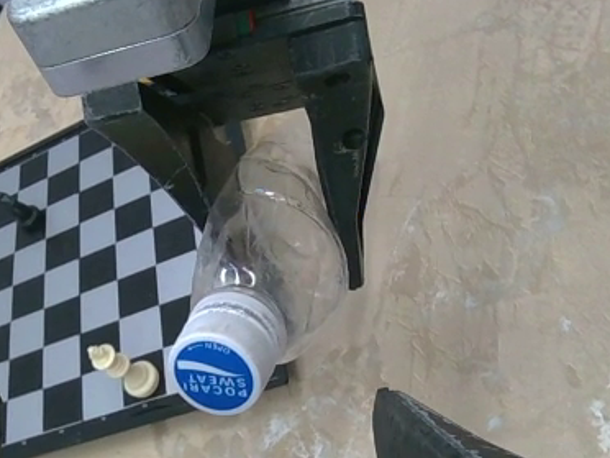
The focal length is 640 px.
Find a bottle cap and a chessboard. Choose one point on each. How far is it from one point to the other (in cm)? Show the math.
Bottle cap: pixel (227, 353), depth: about 18.1 cm
Chessboard: pixel (99, 268), depth: about 51.7 cm
Difference across the image: about 10.8 cm
Depth difference = 51.7 - 18.1 = 33.6 cm
Straight-line distance = sqrt(difference across the image^2 + depth difference^2) = sqrt(10.8^2 + 33.6^2) = 35.3 cm
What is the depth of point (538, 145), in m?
0.415
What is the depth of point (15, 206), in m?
0.559
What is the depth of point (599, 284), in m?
0.363
